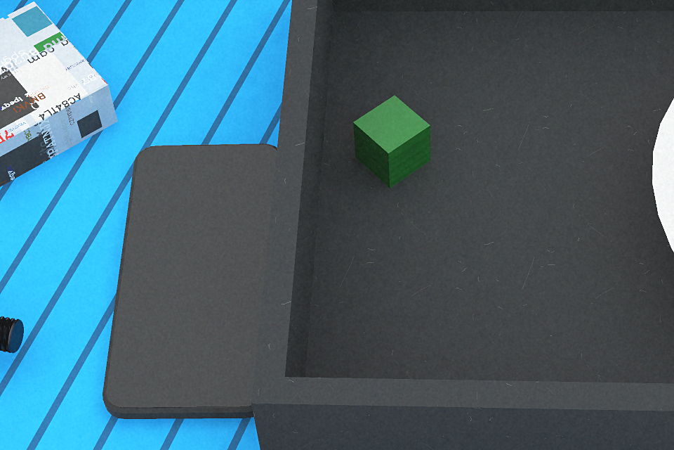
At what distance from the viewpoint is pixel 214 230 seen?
0.71 m

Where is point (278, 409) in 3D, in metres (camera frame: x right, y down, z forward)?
(-0.023, 0.072, 0.580)

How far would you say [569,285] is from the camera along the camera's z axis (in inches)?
27.17

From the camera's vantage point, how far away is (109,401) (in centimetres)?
65.9

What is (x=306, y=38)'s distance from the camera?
69.6 cm

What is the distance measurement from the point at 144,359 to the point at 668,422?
0.24 meters

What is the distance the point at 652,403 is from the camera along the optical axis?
568 millimetres

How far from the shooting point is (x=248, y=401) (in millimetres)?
655

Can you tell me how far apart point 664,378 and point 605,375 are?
26 millimetres

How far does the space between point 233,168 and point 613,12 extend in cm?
22.5

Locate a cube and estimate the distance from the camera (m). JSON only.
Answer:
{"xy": [392, 141], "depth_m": 0.714}

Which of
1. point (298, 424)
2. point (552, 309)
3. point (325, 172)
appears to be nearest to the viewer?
point (298, 424)

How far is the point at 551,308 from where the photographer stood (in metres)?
0.68

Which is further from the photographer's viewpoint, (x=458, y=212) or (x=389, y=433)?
(x=458, y=212)

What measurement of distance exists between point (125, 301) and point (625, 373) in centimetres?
23.1

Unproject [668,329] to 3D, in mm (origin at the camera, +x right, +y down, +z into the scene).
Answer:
(150, 47, 673)

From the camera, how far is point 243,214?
0.72 metres

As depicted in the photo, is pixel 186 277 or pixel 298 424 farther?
pixel 186 277
